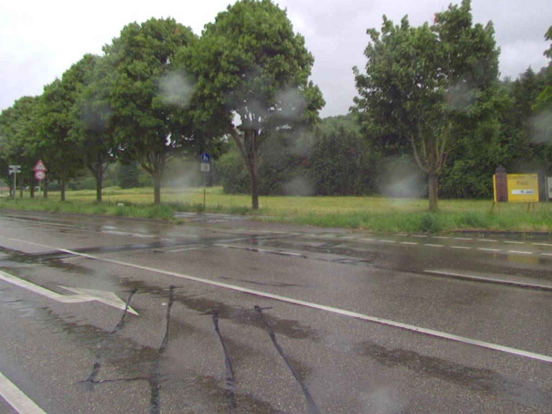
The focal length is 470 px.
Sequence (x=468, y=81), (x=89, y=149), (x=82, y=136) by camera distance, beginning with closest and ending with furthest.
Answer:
(x=468, y=81) → (x=82, y=136) → (x=89, y=149)

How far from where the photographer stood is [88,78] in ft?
119

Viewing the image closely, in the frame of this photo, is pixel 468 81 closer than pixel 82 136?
Yes

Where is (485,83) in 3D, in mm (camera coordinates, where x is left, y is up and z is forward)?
(-9092, 5192, 19674)

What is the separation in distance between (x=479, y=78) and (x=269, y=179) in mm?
49571

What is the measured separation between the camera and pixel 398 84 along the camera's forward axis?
18729 millimetres

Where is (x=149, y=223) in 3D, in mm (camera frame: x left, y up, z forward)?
(5708, -685, 21469)

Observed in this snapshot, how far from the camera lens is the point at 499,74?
19.9m

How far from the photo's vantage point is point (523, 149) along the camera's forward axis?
40.6m

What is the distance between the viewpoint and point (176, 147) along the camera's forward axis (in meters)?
30.3

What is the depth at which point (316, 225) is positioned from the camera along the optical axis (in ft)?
58.4

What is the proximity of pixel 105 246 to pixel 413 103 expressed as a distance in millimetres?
13426

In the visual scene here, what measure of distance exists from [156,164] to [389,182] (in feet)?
99.7

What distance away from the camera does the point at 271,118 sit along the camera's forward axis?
23.1 metres

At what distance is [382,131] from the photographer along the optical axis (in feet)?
66.5

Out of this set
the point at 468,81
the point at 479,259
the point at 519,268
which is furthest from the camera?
the point at 519,268

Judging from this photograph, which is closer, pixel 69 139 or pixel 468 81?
pixel 468 81

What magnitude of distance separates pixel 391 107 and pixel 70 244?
14162 mm

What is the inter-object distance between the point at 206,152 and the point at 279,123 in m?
6.18

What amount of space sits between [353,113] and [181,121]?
1132 cm

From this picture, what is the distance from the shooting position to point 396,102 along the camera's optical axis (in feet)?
64.3

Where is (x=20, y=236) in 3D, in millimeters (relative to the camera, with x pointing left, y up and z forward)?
(8111, -907, 15368)

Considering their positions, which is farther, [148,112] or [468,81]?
[148,112]
